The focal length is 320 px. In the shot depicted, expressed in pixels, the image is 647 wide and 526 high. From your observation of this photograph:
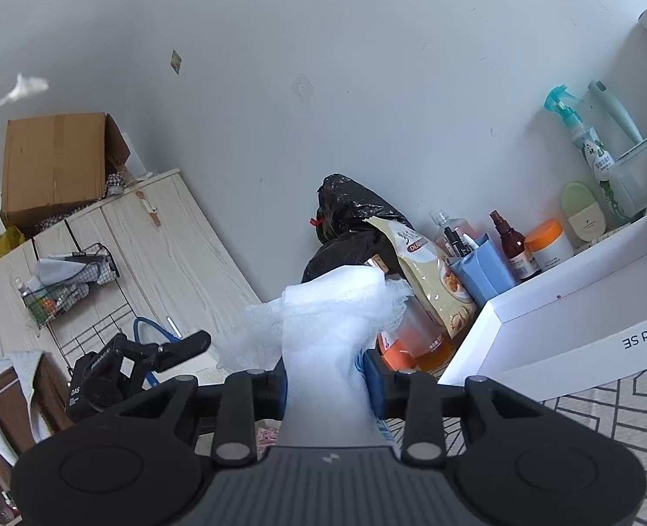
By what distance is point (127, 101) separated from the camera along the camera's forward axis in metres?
1.438

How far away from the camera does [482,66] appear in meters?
0.399

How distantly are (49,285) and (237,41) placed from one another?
93.5 centimetres

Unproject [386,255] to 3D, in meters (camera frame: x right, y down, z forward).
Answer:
(0.091, -0.011, 0.471)

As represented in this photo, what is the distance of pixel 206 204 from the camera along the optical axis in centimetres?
126.9

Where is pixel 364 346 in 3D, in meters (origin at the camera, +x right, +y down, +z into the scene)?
(0.016, 0.033, 0.124)

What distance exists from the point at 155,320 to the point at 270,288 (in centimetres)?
44.1

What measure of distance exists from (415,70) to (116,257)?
112.7cm

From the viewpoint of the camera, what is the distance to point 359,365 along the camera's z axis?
116 mm

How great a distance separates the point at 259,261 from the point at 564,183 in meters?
0.986

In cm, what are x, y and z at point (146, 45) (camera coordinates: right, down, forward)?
(-82.6, -102.5, 110.0)

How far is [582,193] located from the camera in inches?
14.23

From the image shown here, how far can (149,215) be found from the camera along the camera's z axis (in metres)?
1.181

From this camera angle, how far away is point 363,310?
139mm

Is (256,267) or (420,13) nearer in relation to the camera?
(420,13)

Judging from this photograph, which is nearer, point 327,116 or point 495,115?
point 495,115

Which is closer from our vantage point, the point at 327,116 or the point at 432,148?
the point at 432,148

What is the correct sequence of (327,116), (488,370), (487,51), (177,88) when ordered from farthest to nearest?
1. (177,88)
2. (327,116)
3. (487,51)
4. (488,370)

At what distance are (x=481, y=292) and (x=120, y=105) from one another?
2069mm

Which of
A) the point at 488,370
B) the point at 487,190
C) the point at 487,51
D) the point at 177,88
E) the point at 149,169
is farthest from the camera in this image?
the point at 149,169

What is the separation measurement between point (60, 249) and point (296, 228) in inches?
35.77

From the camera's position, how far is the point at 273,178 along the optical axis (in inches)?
35.66

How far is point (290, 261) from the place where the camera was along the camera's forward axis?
3.373ft
